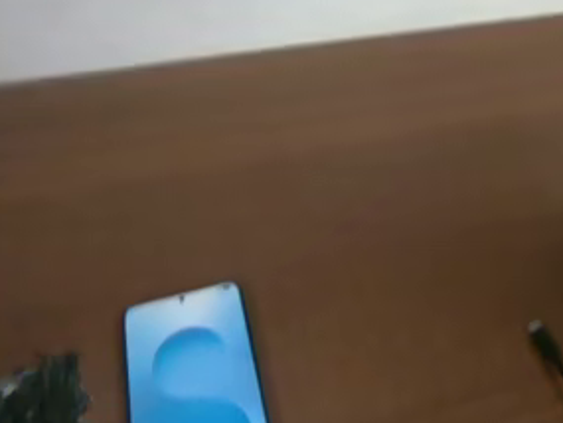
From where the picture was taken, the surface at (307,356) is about 15.9 inches away.
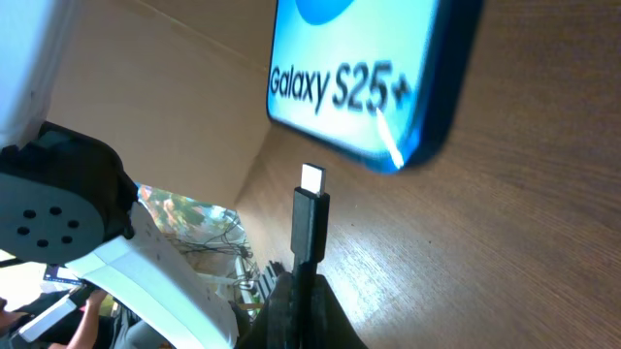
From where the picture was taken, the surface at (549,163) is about 11.1 inches away.
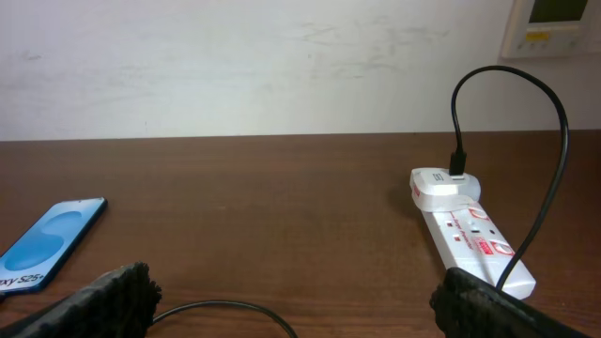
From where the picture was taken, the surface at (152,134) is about 25.9 inches away.
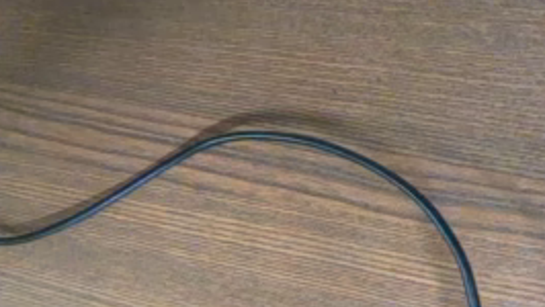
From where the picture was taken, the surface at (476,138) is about 13.0 inches away.
